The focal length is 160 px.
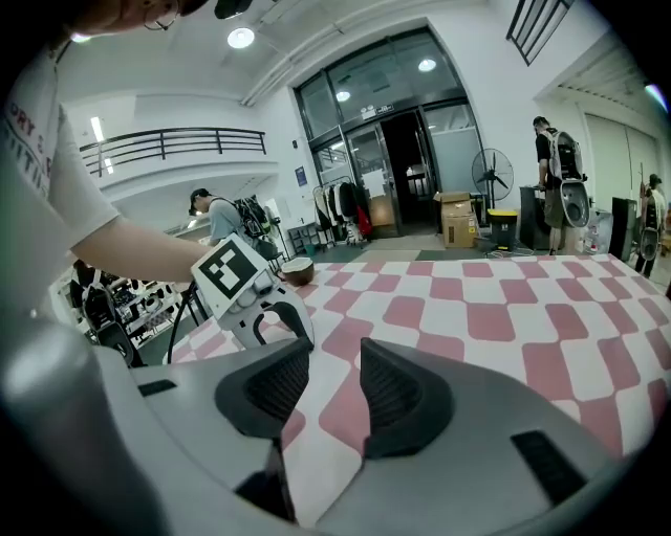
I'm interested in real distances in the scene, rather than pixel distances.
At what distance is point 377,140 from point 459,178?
5.677 feet

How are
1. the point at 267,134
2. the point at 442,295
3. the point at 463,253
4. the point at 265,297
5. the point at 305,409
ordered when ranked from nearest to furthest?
the point at 305,409 → the point at 265,297 → the point at 442,295 → the point at 463,253 → the point at 267,134

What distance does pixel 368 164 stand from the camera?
2.998 metres

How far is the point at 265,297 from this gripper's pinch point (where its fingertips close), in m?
0.143

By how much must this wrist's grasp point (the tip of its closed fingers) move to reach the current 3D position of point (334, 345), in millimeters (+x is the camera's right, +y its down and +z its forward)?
(4, 78, 129)

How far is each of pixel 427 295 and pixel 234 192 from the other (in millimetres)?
6384

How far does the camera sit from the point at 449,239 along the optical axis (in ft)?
6.887

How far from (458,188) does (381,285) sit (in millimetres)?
3254

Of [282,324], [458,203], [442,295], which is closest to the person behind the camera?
[442,295]

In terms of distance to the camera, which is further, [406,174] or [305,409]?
[406,174]

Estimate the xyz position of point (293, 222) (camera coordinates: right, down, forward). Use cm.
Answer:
(-121.1, -113.7, 422.4)

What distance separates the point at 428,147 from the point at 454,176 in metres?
0.721

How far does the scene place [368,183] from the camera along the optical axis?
3.180 metres

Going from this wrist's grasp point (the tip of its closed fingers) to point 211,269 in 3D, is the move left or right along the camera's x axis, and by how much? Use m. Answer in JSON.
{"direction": "left", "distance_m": 0.140}

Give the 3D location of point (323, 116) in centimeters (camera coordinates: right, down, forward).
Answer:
(-32.1, -351.0, 297.6)

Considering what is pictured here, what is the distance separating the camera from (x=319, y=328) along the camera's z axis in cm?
28.5

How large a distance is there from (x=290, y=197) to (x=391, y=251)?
2.986m

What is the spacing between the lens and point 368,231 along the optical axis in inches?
127.21

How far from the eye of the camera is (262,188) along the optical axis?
4.418 meters

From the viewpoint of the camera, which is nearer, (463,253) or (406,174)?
(463,253)

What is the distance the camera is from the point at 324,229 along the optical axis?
12.498 feet

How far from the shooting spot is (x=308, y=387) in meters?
0.175

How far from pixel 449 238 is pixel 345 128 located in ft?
9.928

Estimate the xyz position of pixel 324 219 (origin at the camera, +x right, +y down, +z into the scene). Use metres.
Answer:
(-0.300, -1.069, 3.740)

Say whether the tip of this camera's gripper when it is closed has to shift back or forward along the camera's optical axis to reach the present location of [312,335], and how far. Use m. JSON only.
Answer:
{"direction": "forward", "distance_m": 0.131}

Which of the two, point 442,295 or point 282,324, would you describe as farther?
point 282,324

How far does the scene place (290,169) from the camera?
11.883 feet
